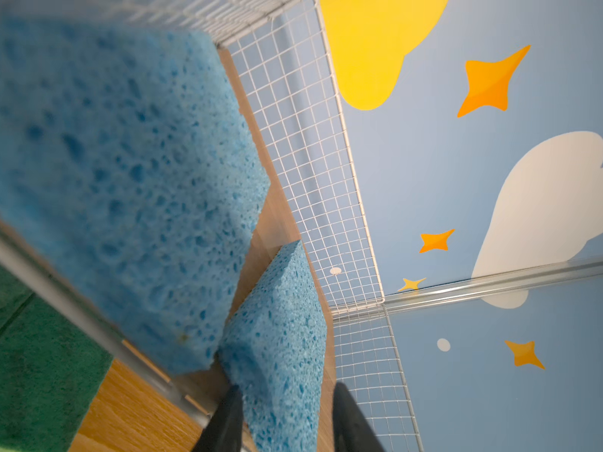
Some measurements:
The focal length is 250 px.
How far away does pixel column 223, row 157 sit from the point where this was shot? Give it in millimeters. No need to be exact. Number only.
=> 115
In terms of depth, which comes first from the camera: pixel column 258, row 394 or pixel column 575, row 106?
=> pixel column 258, row 394
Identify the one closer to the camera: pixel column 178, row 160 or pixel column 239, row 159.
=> pixel column 178, row 160
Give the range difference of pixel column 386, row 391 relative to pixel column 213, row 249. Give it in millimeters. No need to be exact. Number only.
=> 451
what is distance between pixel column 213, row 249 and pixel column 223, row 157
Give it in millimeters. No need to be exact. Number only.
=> 45
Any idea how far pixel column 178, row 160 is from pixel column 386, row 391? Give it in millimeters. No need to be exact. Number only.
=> 619
